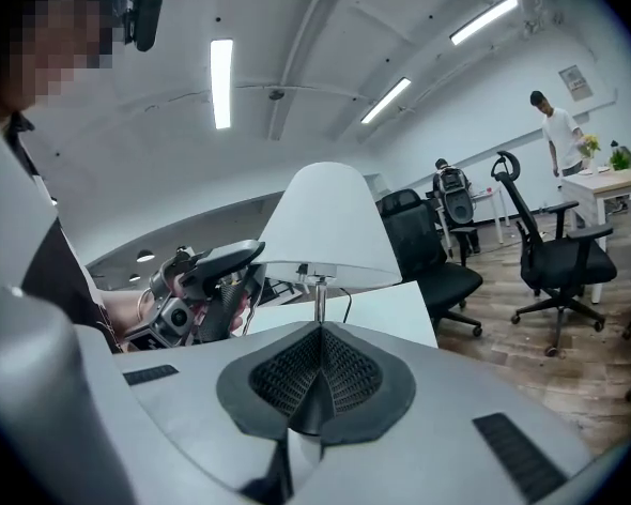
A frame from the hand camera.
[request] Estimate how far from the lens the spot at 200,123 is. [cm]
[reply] about 199 cm
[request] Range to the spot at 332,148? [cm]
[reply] about 363 cm
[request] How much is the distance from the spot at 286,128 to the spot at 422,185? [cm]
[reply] about 340 cm
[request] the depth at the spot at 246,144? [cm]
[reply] about 293 cm
